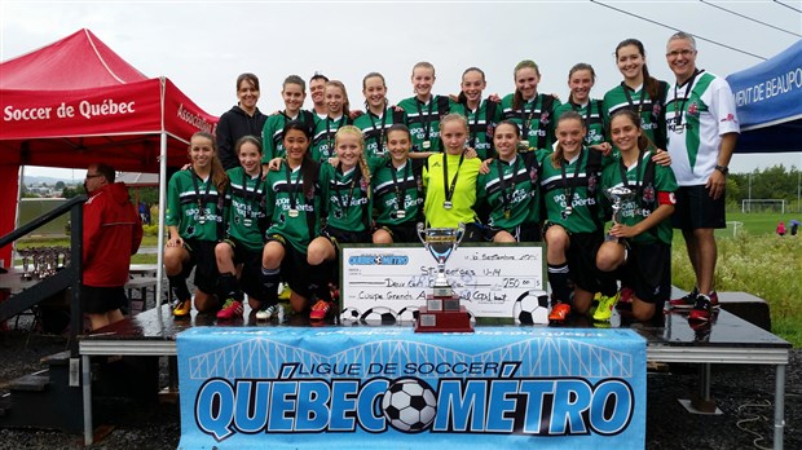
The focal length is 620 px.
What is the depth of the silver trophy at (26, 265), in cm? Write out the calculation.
Opposite edges: (26, 248), (28, 280)
Real size ≈ 37.4 cm
Apparent size = √((28 − 26)² + (280 − 248)²) = 32 px
Depth = focal length × real size ÷ apparent size = 620 × 37.4 ÷ 32 = 724.6 cm
